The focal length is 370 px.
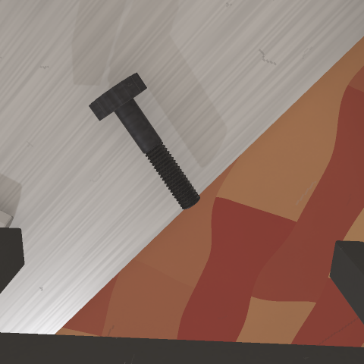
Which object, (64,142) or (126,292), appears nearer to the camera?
(64,142)

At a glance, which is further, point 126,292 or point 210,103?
point 126,292

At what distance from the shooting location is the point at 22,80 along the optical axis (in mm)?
128

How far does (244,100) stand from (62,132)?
0.218 feet

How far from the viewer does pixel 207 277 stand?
153 mm

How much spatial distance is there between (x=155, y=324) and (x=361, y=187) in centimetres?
10.1

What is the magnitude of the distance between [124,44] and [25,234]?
3.26 inches

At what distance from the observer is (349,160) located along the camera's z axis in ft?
0.453

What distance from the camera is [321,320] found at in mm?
159

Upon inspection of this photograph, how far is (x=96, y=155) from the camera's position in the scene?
0.136 metres

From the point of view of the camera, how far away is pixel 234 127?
13.3 centimetres

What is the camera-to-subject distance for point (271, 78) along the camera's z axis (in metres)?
0.128

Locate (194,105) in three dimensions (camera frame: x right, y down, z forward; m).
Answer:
(0.004, -0.027, 0.131)

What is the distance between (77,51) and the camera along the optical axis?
0.125m

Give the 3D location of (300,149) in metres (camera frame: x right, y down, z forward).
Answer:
(0.044, -0.012, 0.137)

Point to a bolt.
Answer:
(145,135)

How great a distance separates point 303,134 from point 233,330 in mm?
88
